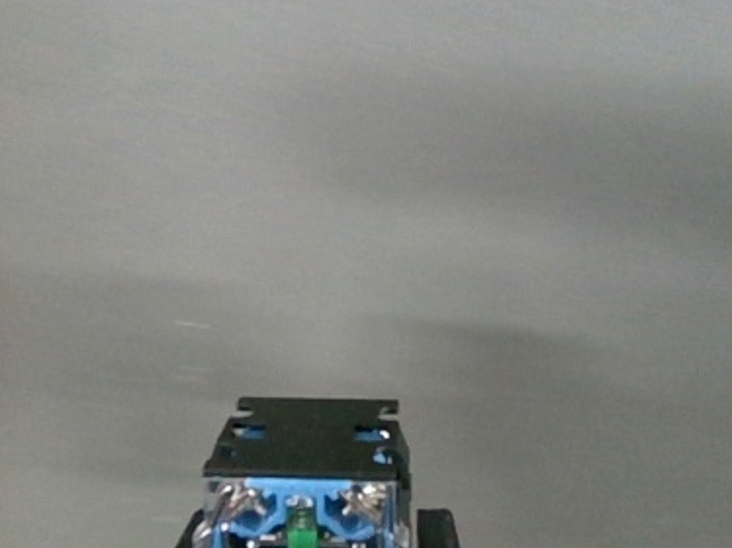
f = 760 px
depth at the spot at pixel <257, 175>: 8.8 in
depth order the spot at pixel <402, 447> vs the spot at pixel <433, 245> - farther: the spot at pixel <433, 245>
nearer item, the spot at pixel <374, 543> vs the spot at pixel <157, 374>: the spot at pixel <374, 543>
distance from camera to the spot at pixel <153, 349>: 9.9 in
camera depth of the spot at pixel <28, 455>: 10.8 in
